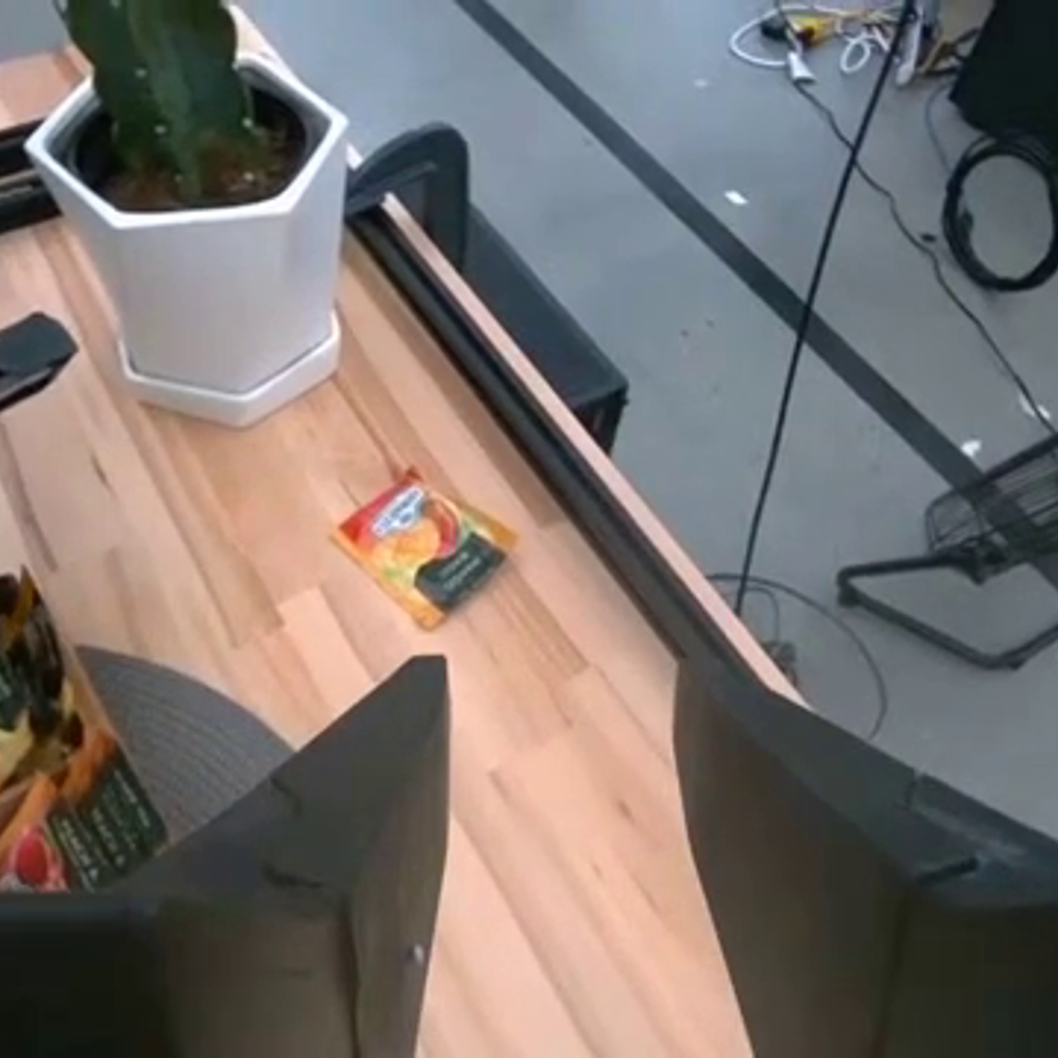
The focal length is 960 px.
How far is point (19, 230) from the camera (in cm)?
59.9
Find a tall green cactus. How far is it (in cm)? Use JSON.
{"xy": [154, 42], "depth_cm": 38.0}
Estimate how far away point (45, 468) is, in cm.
50.2
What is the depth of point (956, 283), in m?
1.856
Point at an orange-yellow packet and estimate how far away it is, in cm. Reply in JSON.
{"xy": [421, 542], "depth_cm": 48.3}
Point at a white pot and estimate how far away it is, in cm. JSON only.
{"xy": [218, 277], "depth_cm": 43.7}
